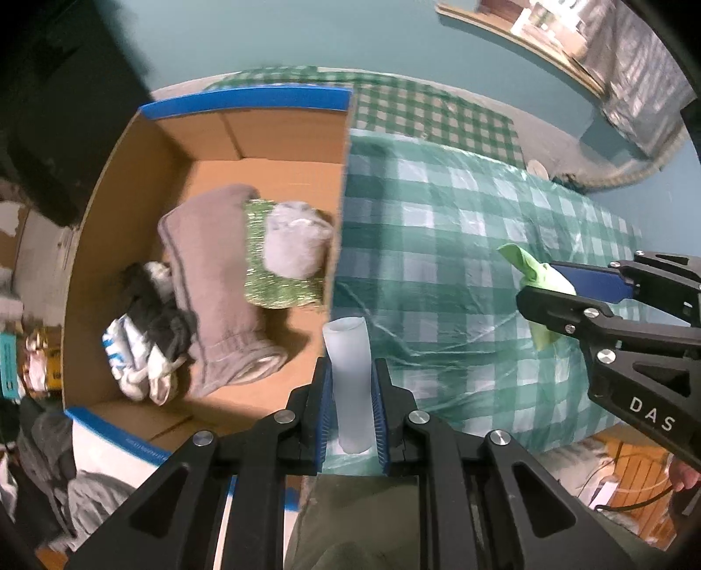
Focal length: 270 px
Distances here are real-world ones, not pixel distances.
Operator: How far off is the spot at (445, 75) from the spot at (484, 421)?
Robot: 94.1 centimeters
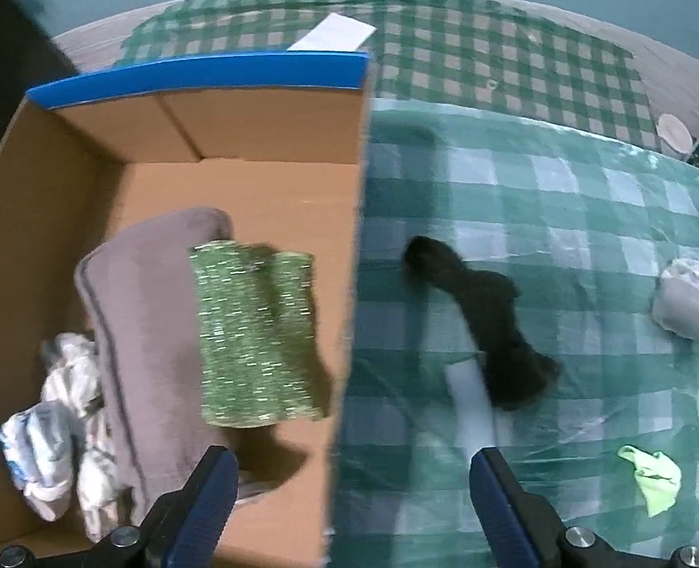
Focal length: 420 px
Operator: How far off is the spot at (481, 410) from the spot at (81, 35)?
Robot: 118.1 centimeters
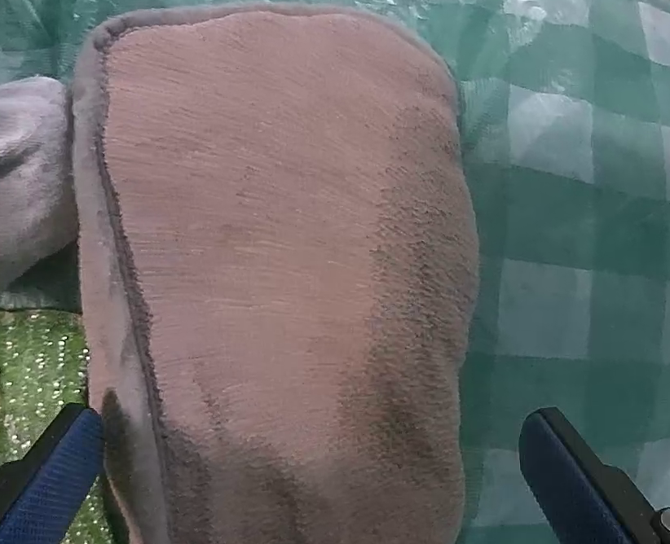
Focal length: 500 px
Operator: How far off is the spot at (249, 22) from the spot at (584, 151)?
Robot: 11.7 centimeters
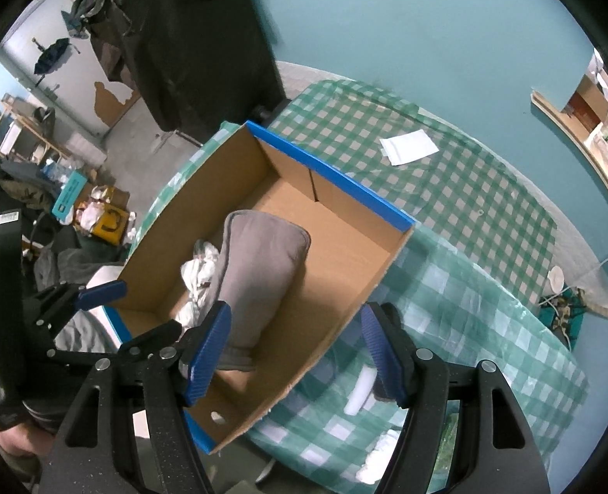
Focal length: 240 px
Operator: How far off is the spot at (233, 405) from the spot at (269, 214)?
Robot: 27.2 centimeters
